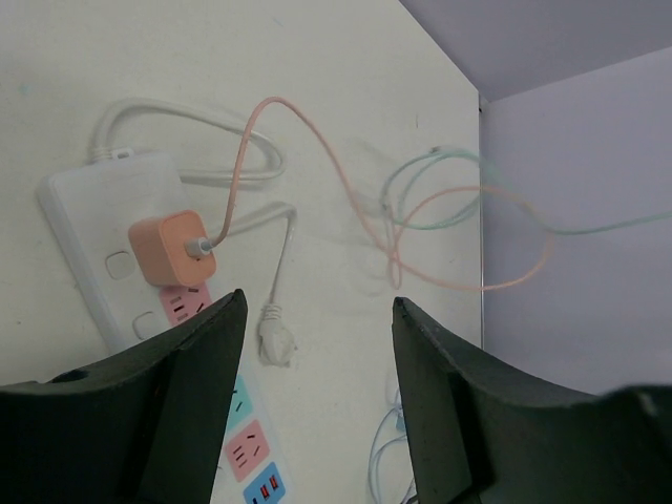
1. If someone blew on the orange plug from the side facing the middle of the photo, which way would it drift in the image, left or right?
left
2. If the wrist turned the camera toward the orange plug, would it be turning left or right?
left
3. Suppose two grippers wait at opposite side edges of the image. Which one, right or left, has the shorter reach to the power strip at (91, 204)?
left
